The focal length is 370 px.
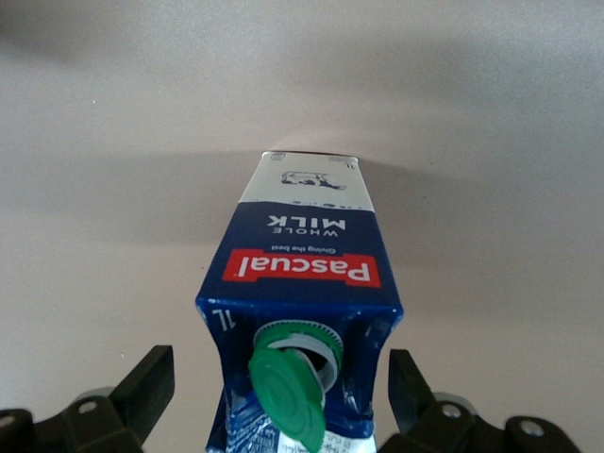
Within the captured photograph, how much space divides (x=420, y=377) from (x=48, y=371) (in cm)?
45.2

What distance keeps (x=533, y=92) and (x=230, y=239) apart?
9.94 inches

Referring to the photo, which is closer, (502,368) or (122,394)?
(122,394)

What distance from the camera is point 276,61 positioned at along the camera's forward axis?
10.33 inches

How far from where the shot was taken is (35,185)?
31.1cm

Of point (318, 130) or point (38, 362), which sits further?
point (38, 362)

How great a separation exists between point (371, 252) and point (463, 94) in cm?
18.4

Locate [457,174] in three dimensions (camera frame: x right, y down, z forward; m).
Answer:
(0.124, -0.046, 0.296)

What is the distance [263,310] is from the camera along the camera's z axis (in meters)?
0.118

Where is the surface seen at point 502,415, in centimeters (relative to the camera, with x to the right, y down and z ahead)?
(23.1, 21.7, 42.5)

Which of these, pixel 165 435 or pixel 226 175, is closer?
pixel 226 175

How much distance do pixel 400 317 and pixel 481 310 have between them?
27.9 cm

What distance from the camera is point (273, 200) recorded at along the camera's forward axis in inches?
7.67

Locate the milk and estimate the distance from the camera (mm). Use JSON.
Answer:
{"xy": [300, 311], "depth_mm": 119}

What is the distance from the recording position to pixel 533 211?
0.309 metres

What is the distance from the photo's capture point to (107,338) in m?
0.388

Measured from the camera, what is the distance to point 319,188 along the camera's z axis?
21.7 centimetres

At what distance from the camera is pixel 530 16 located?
0.246 metres
